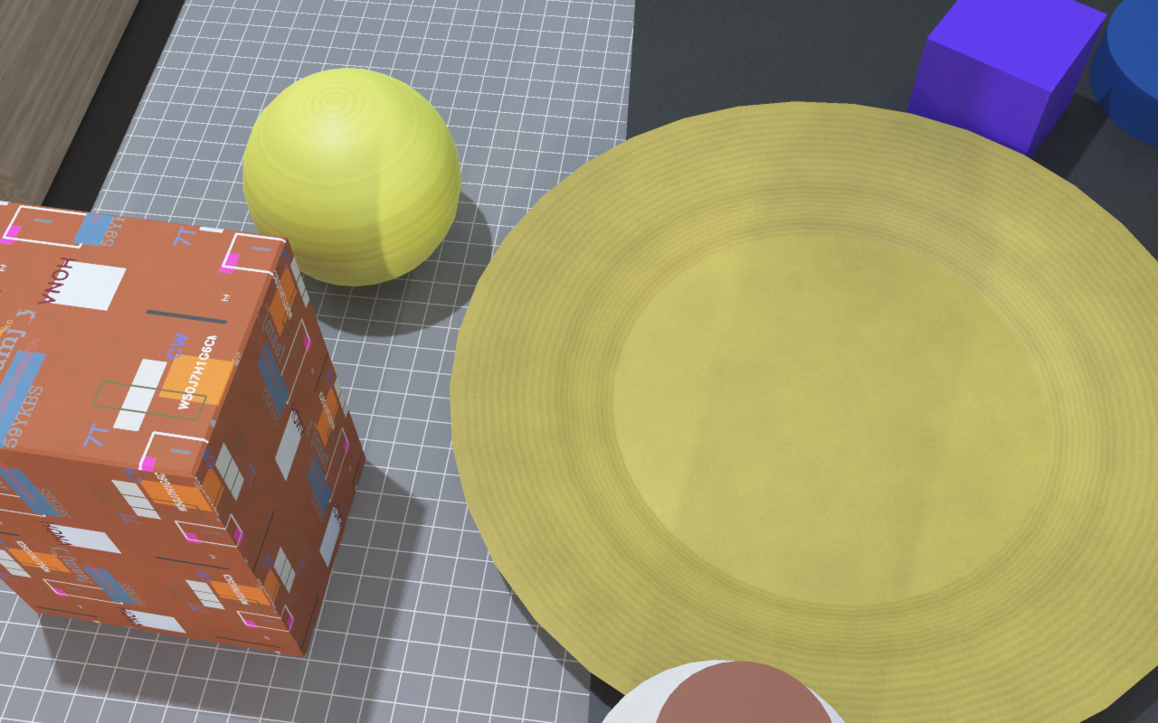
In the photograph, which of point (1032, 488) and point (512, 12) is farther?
point (512, 12)

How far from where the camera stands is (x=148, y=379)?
10.22 inches

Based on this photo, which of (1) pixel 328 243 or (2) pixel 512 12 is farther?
(2) pixel 512 12

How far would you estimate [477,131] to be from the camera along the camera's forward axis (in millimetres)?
440

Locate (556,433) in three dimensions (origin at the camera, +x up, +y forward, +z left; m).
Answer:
(-0.021, 0.358, 0.006)

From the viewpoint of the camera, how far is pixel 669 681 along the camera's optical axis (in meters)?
0.235

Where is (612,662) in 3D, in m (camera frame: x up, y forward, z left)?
(-0.077, 0.315, -0.009)

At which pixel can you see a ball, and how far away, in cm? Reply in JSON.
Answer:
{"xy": [353, 175], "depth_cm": 35.2}

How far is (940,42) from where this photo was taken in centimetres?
39.5

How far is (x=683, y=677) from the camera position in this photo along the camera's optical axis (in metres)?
0.235

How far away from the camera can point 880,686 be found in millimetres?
314

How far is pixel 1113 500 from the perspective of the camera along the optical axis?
34.2cm

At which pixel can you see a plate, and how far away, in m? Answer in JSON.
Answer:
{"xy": [824, 417], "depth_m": 0.366}

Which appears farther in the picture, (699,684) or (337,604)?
(337,604)

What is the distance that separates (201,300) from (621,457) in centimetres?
13.7

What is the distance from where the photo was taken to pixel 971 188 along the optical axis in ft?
1.314

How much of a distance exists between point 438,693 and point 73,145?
1.085 metres

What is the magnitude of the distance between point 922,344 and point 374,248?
16.8 cm

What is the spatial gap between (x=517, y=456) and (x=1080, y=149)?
0.744 feet
